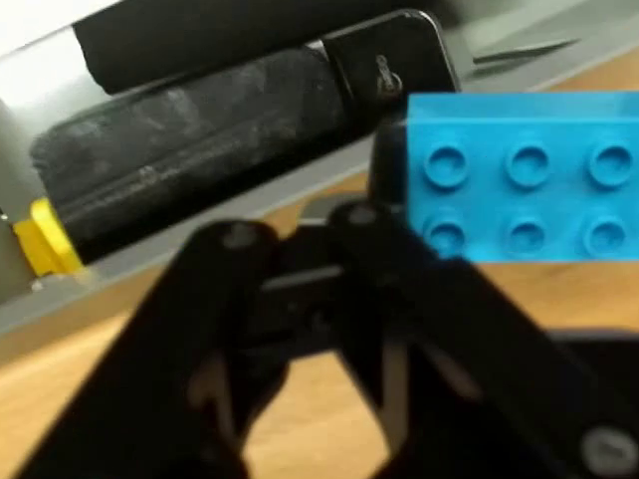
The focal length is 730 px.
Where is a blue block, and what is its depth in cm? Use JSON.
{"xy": [553, 176], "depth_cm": 14.8}
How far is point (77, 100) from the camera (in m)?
0.38
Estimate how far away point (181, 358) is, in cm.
8.8
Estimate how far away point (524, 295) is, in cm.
23.3
